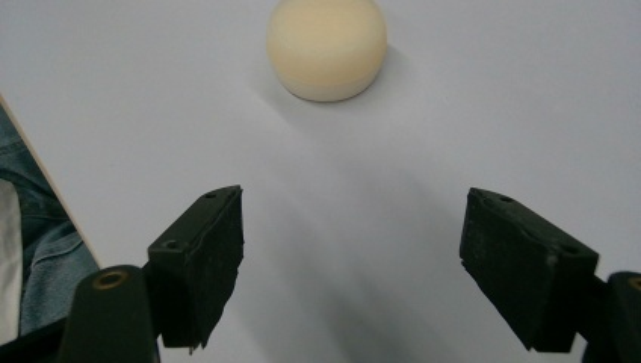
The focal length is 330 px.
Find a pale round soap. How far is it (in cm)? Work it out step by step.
Pixel: (325, 34)
Edges: (268, 50), (386, 50)
Apparent size = 386 - 268 = 118 px
True size ≈ 6.2 cm
Distance from the camera = focal length · true size / apparent size = 330 · 6.2 / 118 = 17.3 cm
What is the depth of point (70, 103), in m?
0.199
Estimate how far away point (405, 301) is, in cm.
13.5
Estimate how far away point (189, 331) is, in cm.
6.7
